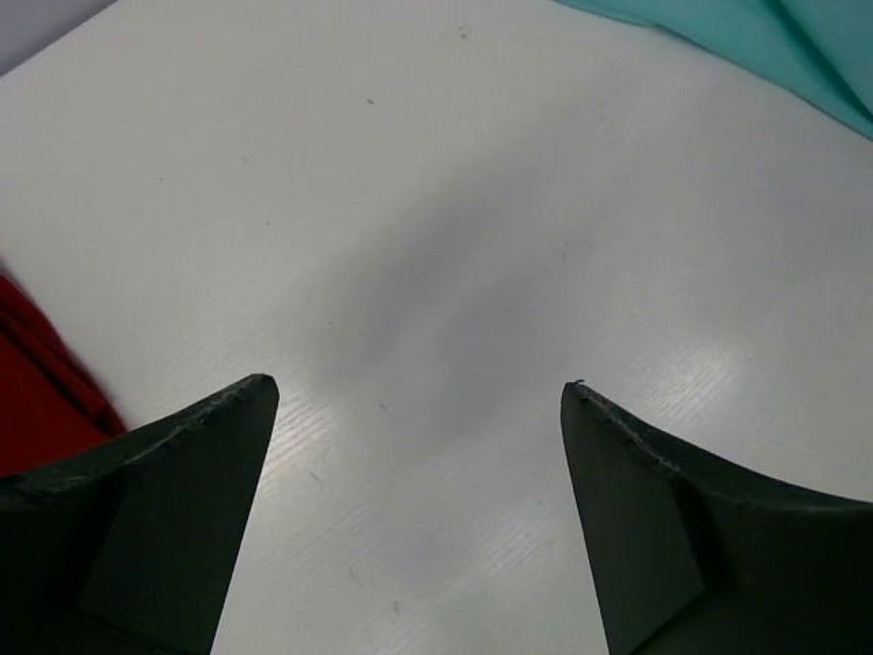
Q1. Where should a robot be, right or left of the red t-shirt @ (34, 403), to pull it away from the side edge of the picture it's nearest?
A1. Right

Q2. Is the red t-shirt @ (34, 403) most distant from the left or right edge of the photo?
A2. Right

